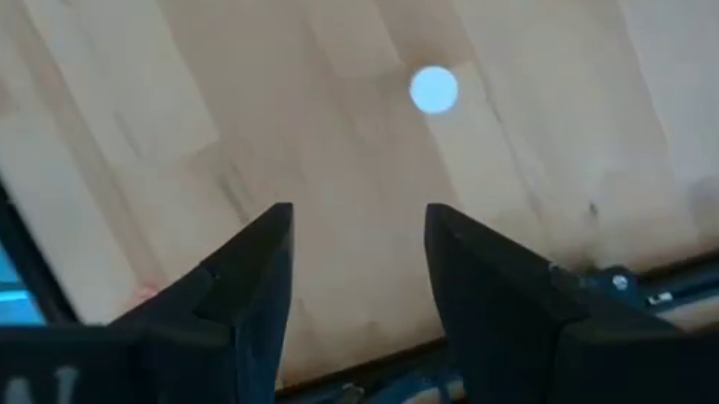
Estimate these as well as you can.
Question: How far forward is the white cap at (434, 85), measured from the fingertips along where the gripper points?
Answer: 6.6 inches

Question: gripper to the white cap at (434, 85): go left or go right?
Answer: right

